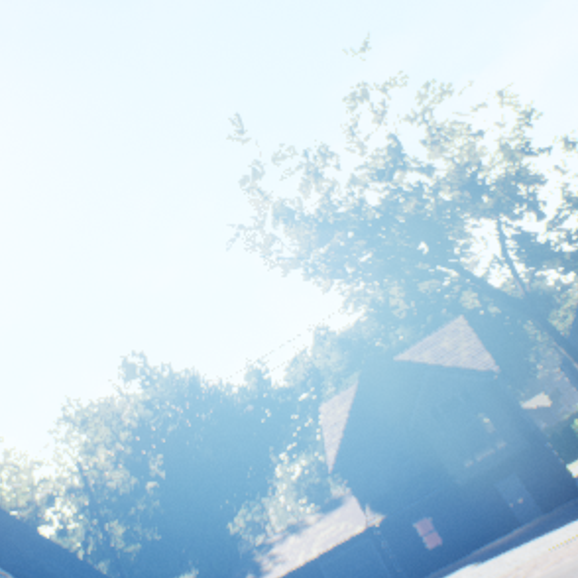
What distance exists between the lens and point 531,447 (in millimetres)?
34815

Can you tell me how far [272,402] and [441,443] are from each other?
37479mm

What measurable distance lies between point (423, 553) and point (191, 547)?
112ft

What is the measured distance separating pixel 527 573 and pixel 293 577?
18.5 m

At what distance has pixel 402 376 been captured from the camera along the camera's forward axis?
3765 cm

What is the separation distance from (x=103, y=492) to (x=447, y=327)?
24301 mm

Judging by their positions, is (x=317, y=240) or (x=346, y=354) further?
(x=346, y=354)

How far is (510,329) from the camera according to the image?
236 ft

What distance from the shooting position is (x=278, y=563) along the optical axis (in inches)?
1526

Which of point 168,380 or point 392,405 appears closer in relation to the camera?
point 392,405

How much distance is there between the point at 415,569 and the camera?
35804 mm

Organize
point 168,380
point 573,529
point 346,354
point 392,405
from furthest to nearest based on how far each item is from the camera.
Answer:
point 346,354, point 168,380, point 392,405, point 573,529

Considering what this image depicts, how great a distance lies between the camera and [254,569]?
132 ft

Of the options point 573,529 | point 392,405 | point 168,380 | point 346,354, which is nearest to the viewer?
point 573,529

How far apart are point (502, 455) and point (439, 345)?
8520 mm

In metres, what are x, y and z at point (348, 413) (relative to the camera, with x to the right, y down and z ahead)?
(3.18, 7.23, 37.83)

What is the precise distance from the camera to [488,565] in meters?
28.6

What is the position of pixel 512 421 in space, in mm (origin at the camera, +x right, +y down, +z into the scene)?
(11287, 6840, 34887)

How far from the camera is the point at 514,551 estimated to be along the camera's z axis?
93.6 feet

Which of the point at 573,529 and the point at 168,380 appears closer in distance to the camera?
the point at 573,529

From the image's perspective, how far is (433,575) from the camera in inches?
1355

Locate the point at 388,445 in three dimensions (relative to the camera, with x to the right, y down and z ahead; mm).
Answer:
(5324, 8837, 37297)

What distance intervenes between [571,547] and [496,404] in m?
12.0
